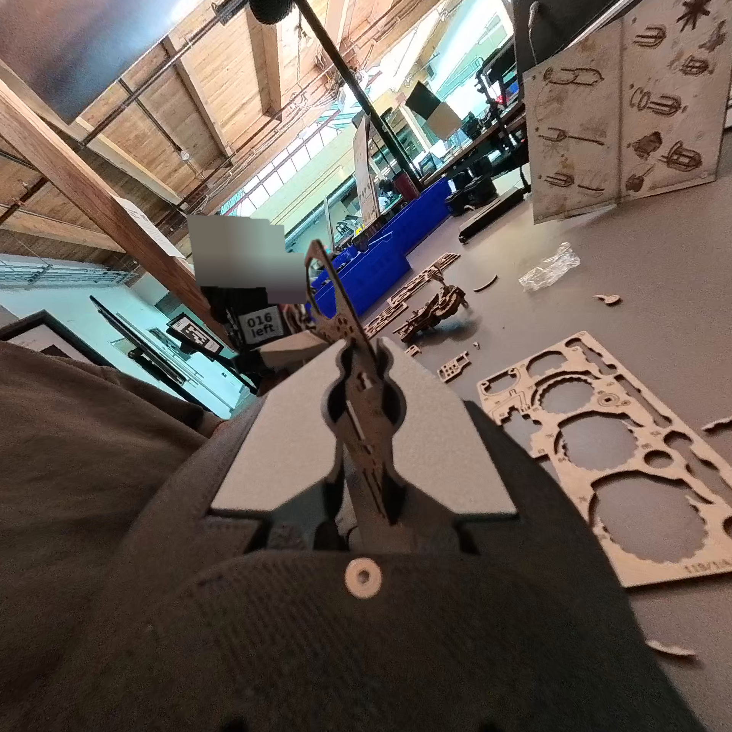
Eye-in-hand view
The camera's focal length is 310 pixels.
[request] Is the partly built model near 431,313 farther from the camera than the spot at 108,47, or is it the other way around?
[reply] the spot at 108,47
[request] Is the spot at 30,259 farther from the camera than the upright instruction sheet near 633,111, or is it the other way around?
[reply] the spot at 30,259
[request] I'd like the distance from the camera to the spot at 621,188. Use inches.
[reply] 13.2in
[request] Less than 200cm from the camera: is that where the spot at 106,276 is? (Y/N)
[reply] N
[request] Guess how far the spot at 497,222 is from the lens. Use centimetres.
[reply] 59.5cm
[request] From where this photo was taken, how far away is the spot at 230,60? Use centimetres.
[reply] 397.7cm
